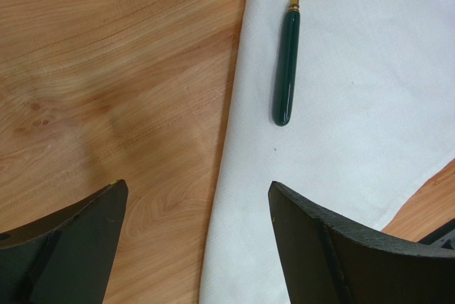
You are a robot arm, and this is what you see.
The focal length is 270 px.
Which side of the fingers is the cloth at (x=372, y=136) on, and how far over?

Approximately 15.7 cm right.

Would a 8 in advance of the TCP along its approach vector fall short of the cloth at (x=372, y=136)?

No.

